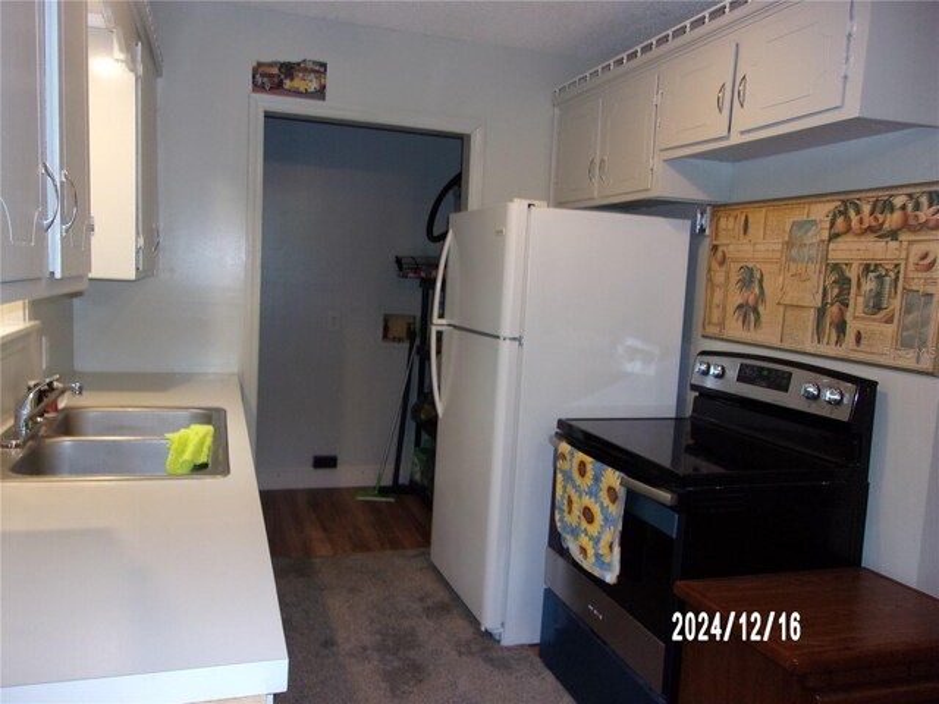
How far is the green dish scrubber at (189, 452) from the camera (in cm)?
190.7
